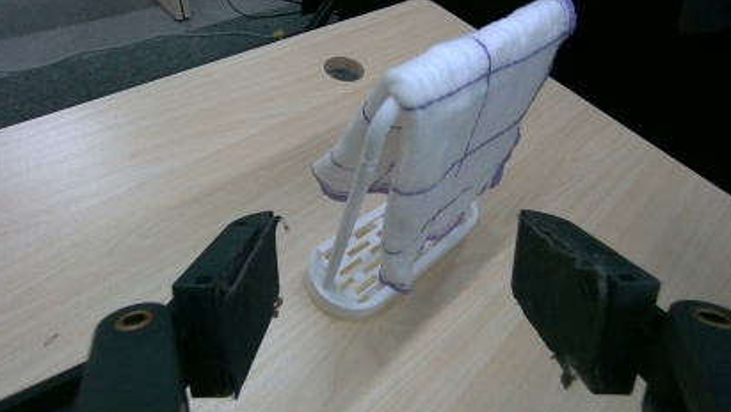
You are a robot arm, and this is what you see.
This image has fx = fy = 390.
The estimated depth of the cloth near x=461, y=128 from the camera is 169mm.
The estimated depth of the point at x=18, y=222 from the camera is 280mm.
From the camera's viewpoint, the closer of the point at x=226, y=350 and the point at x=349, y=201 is the point at x=226, y=350.
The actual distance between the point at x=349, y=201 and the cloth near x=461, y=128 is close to 60mm.
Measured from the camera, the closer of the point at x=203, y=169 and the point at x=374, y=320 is the point at x=374, y=320.
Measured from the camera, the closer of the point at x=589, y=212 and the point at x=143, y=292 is the point at x=143, y=292.
